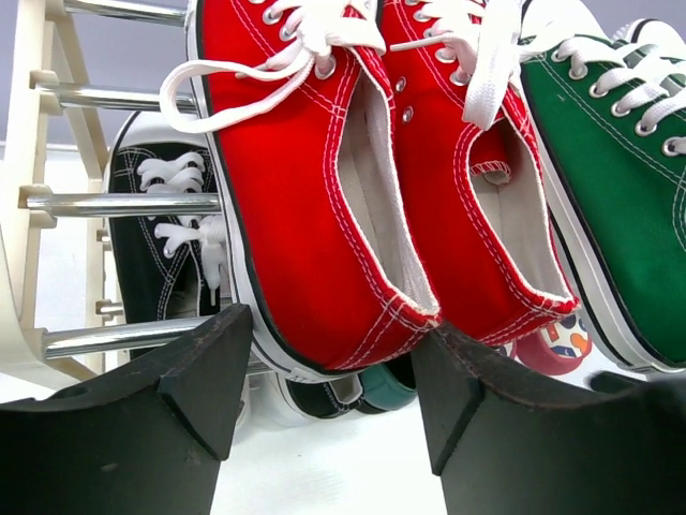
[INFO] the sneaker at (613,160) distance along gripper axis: 10.0 centimetres
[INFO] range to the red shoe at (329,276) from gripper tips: 2.2 centimetres
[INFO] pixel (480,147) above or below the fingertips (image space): above
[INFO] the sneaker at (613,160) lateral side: right
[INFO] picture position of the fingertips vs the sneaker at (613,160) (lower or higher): lower
